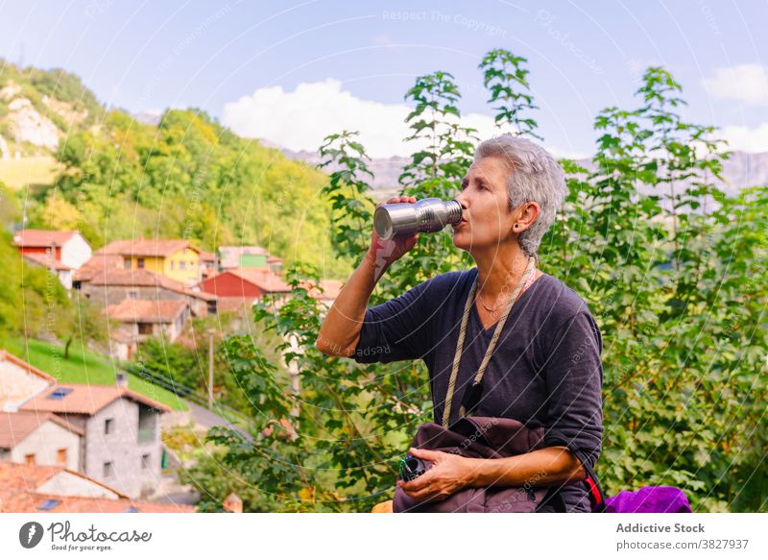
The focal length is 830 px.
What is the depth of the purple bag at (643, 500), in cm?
188.5
